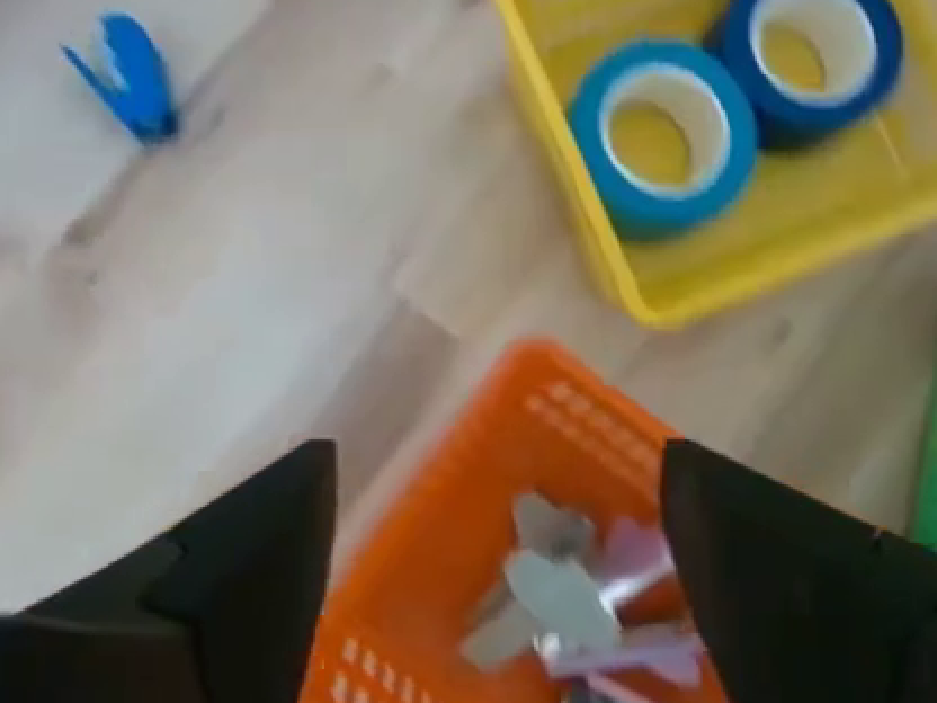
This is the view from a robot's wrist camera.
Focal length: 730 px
Input: To avoid the roll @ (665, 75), does the gripper go right or left?
Output: left
Input: Assuming the gripper does not move, does the blue stapler remover need to slide leftward to line up with it? (Y/N)
Output: N
Input: Down or up — which way should the gripper shift in the frame to retreat from the blue stapler remover?
Output: down
